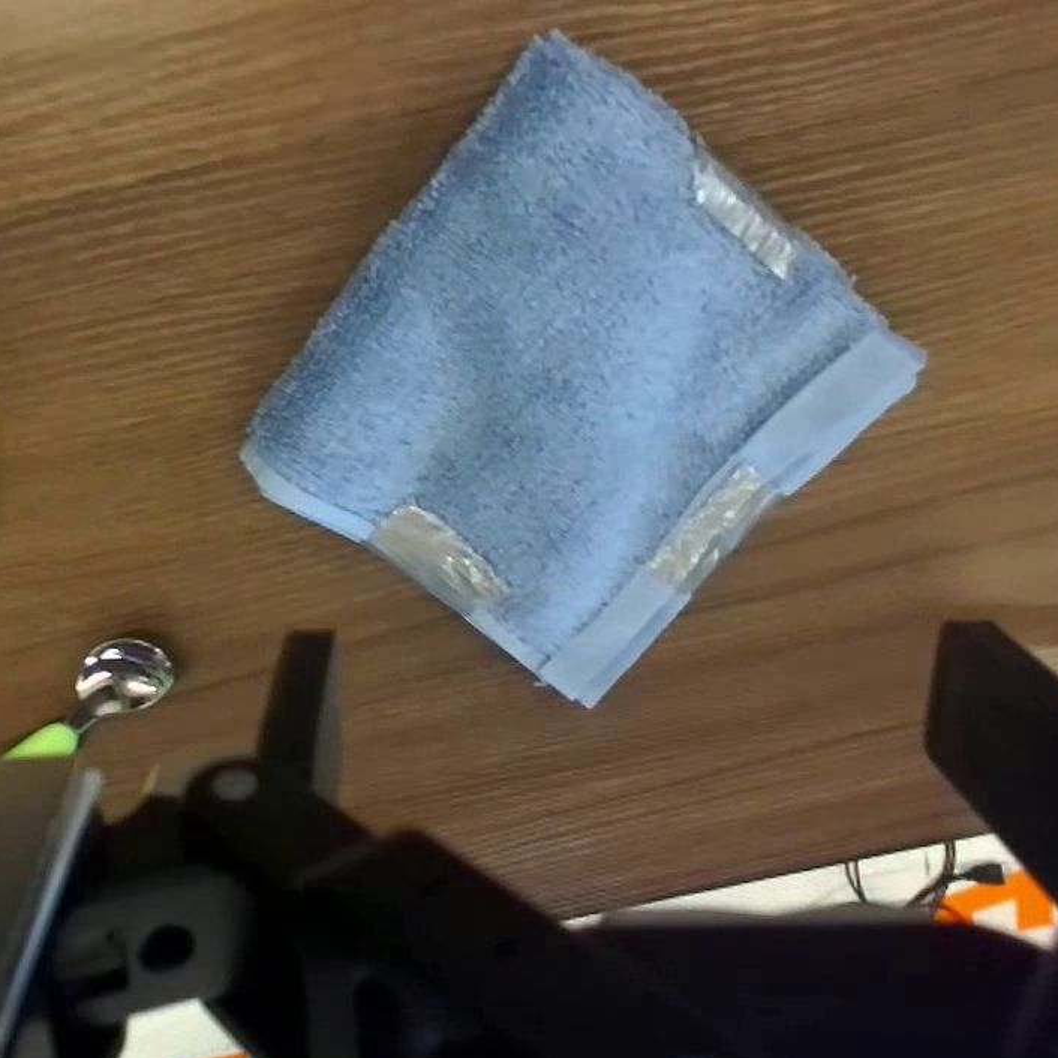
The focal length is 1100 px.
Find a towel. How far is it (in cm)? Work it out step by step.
Pixel: (600, 361)
Edges: (429, 589), (744, 186)
Span in the image = √((744 - 429)² + (589 - 186)²) = 512 px
Actual span ≈ 17.0 cm
Depth = focal length × actual span / span in the image = 1100 × 17.0 / 512 = 36.5 cm
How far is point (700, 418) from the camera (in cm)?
37.2
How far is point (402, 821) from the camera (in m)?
0.472
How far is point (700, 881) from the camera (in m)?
0.499
